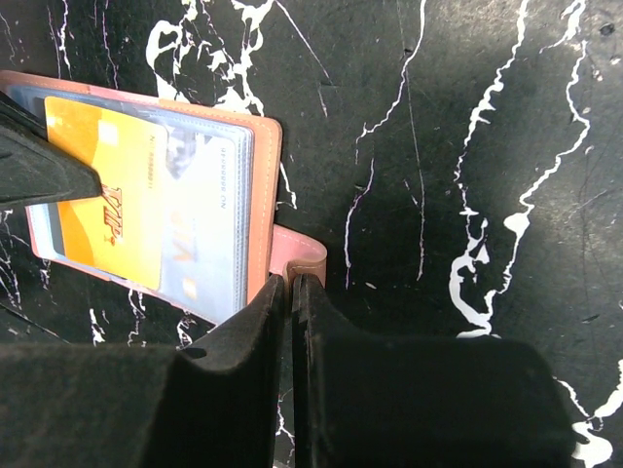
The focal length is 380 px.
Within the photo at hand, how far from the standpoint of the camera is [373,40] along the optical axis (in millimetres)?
120

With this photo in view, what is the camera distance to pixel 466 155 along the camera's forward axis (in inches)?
4.77

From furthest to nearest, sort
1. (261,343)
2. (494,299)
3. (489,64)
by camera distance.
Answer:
(494,299) > (489,64) > (261,343)

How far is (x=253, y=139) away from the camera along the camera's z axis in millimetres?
147

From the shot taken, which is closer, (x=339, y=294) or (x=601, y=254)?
(x=601, y=254)

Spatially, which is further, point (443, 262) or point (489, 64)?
point (443, 262)

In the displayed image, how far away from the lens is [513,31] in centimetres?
10.5

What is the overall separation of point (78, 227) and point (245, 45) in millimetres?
127

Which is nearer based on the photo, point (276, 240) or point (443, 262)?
point (443, 262)

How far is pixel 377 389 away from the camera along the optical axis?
0.036 m

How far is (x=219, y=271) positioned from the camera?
0.562 ft

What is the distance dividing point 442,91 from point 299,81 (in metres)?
0.049

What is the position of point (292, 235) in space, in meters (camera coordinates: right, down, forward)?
(-0.008, -0.001, 0.159)

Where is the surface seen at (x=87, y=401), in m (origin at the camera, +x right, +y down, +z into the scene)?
(-0.019, 0.014, 0.033)

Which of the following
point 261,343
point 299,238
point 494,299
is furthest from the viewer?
point 299,238

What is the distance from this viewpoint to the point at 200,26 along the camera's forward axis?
5.63 inches

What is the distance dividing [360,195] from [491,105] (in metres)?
0.051

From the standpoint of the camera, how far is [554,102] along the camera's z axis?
107 mm

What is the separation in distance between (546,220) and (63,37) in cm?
21.2

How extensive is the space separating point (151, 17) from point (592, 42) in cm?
15.0

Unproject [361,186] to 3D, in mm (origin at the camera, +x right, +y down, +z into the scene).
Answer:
(18, -18, 139)

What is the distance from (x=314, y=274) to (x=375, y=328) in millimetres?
35

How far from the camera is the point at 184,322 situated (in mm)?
209
